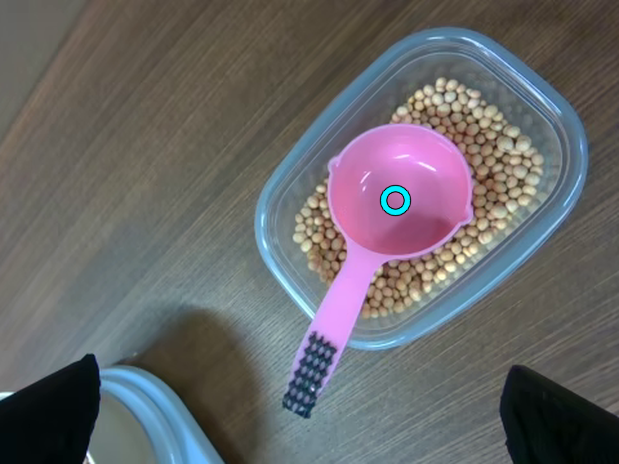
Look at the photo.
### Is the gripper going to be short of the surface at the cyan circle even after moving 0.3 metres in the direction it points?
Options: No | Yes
No

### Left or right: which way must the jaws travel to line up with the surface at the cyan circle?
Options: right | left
right

